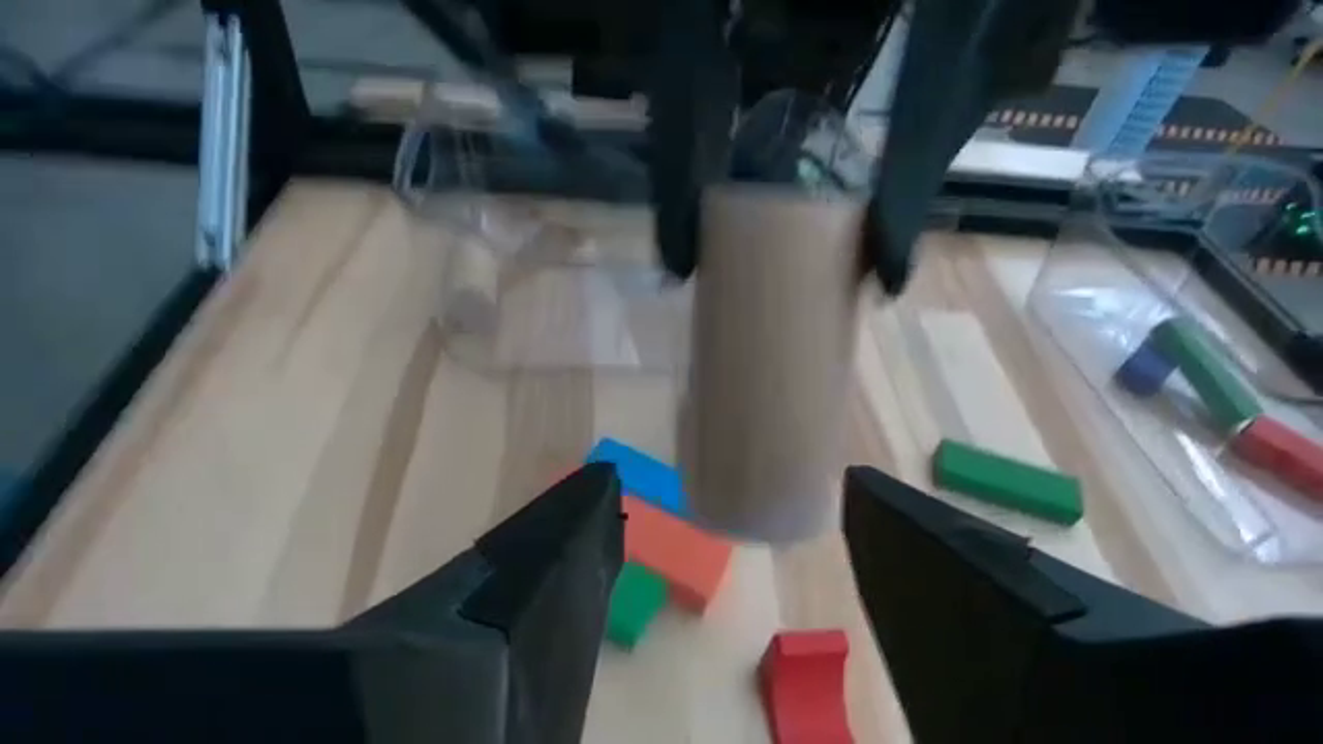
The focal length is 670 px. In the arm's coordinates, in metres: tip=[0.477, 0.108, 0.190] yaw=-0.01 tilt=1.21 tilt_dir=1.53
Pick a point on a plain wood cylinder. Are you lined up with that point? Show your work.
Plain wood cylinder: pixel (776, 354)
Going straight down, the gripper lands at: (721, 553)
Gap right in the picture ≈ 0.006 m
Gap up in the picture ≈ 0.017 m
Picture right, in the arm's axes = (cos(yaw), sin(yaw)) = (cos(-0.01), sin(-0.01)) = (1.000, -0.010)
Picture up, in the arm's axes = (-sin(yaw), cos(yaw)) = (0.010, 1.000)
Move = gap right × picture right + gap up × picture up = 0.006 × (1.000, -0.010) + 0.017 × (0.010, 1.000) = (0.006, 0.017) m
Goal = tip + move = (0.477, 0.108) + (0.006, 0.017) = (0.483, 0.125) m
Distance to move = √(0.006² + 0.017²) = 0.018 m
Lined up (within 0.02 m)? 0.018 < 0.02, so yes
